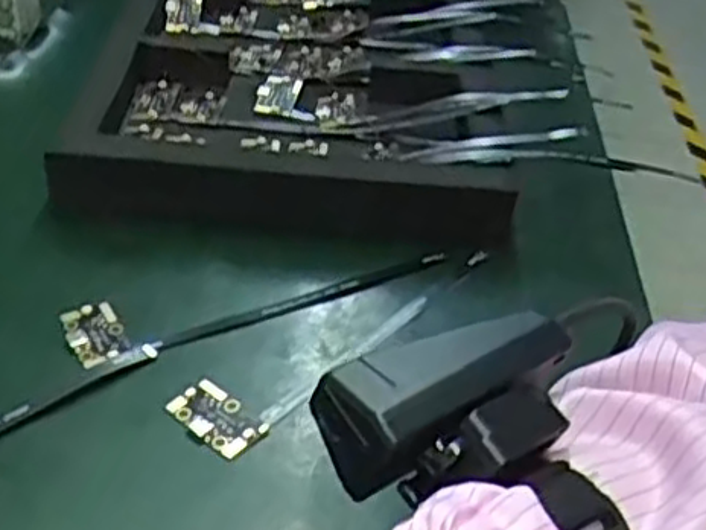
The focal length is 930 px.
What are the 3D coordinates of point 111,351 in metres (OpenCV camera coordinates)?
(-0.095, 0.034, 0.371)

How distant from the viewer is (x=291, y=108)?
1.678 ft

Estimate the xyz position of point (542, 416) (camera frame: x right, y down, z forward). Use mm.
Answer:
(50, 40, 245)

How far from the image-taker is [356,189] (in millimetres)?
440

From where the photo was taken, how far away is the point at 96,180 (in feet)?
1.429

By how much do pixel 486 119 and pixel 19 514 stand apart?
0.300 meters

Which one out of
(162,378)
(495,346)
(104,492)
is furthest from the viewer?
(162,378)

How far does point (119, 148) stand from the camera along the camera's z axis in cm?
43.7

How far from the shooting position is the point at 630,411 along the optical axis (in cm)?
25.7

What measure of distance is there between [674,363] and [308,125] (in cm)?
27.6

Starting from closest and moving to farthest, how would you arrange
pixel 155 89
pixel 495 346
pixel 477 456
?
pixel 477 456 → pixel 495 346 → pixel 155 89

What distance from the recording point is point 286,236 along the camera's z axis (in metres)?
0.455

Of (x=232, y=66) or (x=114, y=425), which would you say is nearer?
(x=114, y=425)

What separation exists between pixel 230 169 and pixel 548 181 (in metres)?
0.163

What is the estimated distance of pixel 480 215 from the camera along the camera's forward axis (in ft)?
1.462

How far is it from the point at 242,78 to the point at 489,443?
357mm

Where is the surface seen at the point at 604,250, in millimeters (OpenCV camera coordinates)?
(139, -8, 511)

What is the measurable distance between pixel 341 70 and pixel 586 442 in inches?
13.49

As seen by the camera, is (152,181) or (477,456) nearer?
(477,456)

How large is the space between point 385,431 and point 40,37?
1.424 feet

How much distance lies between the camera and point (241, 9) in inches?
23.51

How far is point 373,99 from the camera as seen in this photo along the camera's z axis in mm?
529

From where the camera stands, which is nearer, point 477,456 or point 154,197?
point 477,456
